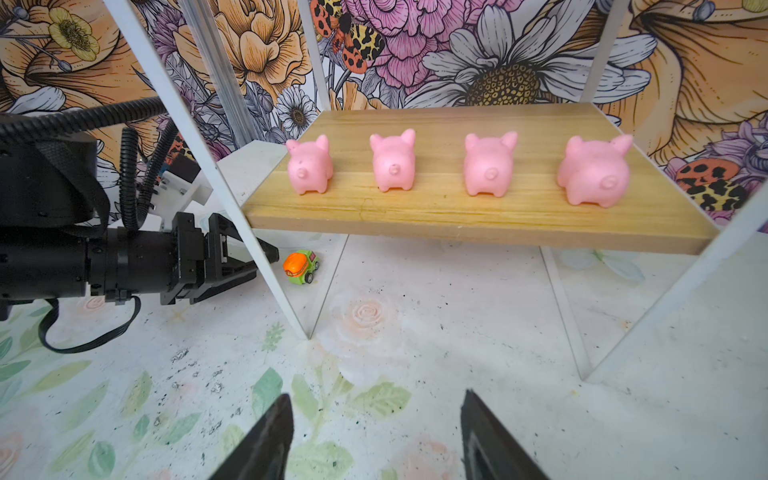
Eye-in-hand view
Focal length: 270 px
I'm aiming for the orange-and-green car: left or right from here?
left

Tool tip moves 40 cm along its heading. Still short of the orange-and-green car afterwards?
no

